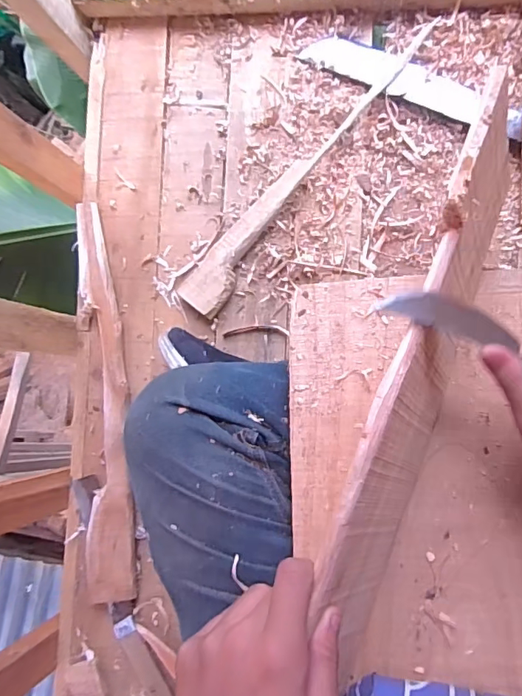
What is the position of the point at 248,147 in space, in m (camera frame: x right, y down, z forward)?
(-0.013, -0.254, 0.626)

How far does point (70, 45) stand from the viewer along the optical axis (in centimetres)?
65.9

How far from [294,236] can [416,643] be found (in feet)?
1.48

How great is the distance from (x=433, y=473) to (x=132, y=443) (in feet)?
0.80

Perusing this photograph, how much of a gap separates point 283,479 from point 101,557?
13.29 inches

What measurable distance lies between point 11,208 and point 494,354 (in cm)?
113.9

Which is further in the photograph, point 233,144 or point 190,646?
point 233,144

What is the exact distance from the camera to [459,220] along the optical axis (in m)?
0.30

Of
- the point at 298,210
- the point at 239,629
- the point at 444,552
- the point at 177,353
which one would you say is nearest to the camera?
the point at 239,629

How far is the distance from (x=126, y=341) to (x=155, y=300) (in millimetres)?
65

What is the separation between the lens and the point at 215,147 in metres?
0.64

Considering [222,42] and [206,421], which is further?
[222,42]

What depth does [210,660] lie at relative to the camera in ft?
0.81

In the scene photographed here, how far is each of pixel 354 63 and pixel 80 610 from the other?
0.78 meters

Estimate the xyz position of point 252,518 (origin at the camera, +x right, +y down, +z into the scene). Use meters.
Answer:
(-0.006, 0.138, 0.395)

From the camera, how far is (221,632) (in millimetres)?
255

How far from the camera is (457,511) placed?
36.0 centimetres

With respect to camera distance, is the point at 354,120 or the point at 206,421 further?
the point at 354,120

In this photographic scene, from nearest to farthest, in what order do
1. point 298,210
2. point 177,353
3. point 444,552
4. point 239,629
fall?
point 239,629 → point 444,552 → point 177,353 → point 298,210

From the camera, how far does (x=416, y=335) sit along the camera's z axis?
0.29 metres

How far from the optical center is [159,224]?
25.57 inches

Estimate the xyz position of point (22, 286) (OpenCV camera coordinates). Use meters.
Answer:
(-0.474, -0.123, 1.029)

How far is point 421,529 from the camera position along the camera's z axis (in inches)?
14.22
